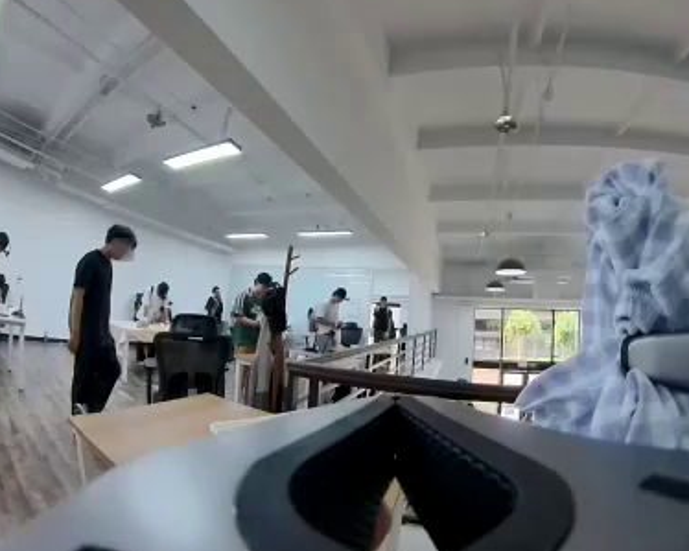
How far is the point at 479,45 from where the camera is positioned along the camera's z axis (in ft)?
5.922

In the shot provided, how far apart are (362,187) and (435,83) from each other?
1.697m

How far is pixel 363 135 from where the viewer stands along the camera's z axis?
192.9cm

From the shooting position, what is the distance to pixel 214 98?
2.937 m

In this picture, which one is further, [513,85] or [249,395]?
[513,85]

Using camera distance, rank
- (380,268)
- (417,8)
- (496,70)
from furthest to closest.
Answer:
(380,268), (496,70), (417,8)

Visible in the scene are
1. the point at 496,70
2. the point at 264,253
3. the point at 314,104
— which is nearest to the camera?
the point at 314,104

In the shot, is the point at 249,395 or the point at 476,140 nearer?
the point at 249,395

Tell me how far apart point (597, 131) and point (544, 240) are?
11.138 feet

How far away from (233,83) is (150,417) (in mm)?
1419

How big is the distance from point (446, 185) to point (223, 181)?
4252 mm

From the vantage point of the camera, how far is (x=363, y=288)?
599.3 centimetres

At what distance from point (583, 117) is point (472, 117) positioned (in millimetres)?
1444

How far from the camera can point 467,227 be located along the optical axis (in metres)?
5.572

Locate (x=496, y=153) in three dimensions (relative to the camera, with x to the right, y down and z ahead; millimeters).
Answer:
(2134, -1759, 3372)

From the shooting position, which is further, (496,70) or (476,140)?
(476,140)

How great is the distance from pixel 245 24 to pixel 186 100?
9.687 ft

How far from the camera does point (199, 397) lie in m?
1.436

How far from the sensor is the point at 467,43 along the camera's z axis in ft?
6.068

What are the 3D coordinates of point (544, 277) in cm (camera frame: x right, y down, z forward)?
(455.4, 7.9, 535.4)

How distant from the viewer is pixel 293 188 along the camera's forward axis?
5.319m

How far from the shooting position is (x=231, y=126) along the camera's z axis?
3.455 meters

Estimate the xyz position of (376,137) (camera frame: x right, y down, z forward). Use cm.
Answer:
(24.9, -117.8, 219.2)
